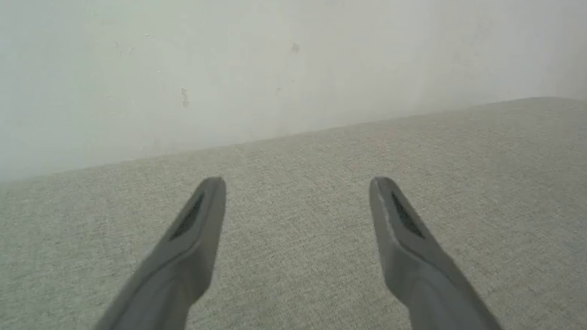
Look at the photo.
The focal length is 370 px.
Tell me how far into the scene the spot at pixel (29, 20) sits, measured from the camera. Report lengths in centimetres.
29.6cm.

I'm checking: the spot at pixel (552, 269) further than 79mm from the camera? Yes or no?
Yes

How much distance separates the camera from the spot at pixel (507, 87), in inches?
The spot at pixel (507, 87) sits about 25.0in away.

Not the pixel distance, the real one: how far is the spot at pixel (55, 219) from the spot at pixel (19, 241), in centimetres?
Close to 2.1cm.

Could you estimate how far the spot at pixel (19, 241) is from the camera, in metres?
I'd say 0.197m.

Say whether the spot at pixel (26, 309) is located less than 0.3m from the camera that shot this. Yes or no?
Yes

